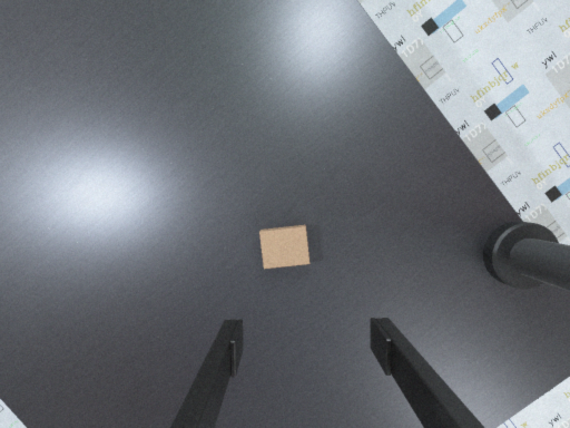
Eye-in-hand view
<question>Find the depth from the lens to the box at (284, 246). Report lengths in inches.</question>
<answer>Roughly 14 inches</answer>
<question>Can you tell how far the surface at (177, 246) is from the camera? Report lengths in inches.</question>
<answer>Roughly 15 inches</answer>
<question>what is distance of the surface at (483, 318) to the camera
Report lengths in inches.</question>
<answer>Roughly 15 inches</answer>
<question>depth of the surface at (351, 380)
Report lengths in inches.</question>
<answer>Roughly 15 inches</answer>
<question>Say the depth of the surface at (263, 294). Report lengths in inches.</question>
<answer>Roughly 15 inches</answer>
